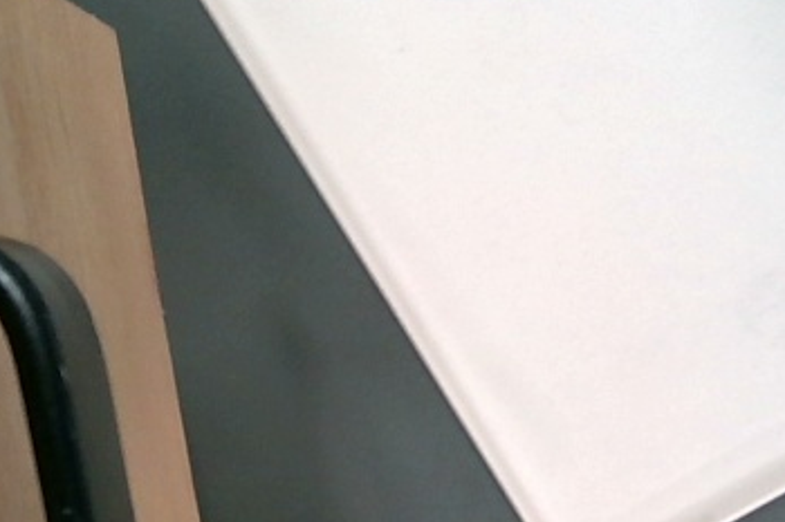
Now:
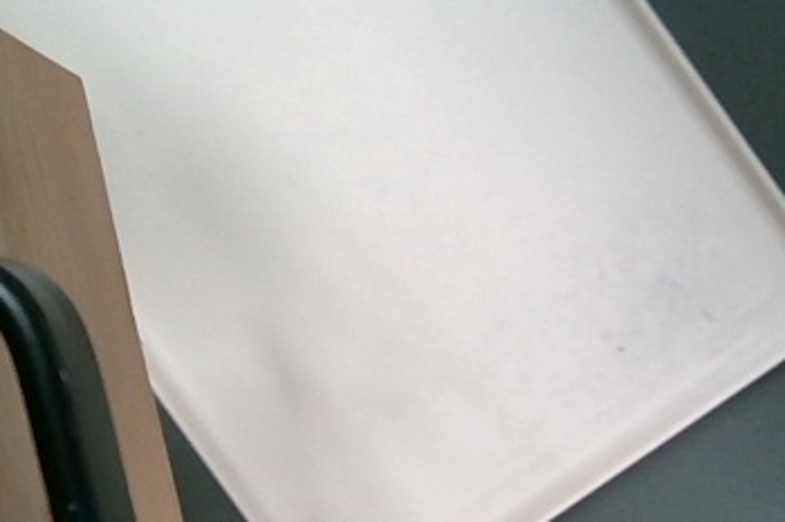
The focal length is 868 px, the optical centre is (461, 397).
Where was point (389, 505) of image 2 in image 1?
[631, 454]
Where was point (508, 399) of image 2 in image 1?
[767, 355]
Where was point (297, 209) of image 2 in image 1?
[565, 141]
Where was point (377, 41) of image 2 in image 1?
out of view
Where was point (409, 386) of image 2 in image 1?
[665, 333]
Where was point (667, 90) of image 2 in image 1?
out of view
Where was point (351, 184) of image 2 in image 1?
[624, 119]
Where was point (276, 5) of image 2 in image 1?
out of view
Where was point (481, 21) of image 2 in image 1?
out of view
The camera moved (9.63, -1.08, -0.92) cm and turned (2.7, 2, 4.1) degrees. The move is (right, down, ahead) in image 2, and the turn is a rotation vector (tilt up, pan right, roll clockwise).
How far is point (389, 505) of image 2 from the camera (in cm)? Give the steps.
Same point in image 1: (631, 454)
Lens distortion: small
Corrected for the turn = (631, 454) rotated by (-2.7, -2, -4.1) degrees = (605, 484)
Disparity in x = 605 - 389 = 216 px
Pixels from centre = 605 - 461 = 144 px
Depth = (focal length · move right - pixels from centre · move ahead) / disparity = (868 · 9.63 - 144 · (-0.92)) / 216 = (8358.84 - (-132.48)) / 216 = 8491.32 / 216 = 39.3 cm
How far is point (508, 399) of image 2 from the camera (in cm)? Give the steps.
Same point in image 1: (767, 355)
Lens distortion: small
Corrected for the turn = (767, 355) rotated by (-2.7, -2, -4.1) degrees = (731, 376)
Disparity in x = 731 - 508 = 223 px
Pixels from centre = 731 - 461 = 270 px
Depth = (focal length · move right - pixels from centre · move ahead) / disparity = (868 · 9.63 - 270 · (-0.92)) / 223 = (8358.84 - (-248.4)) / 223 = 8607.24 / 223 = 38.6 cm
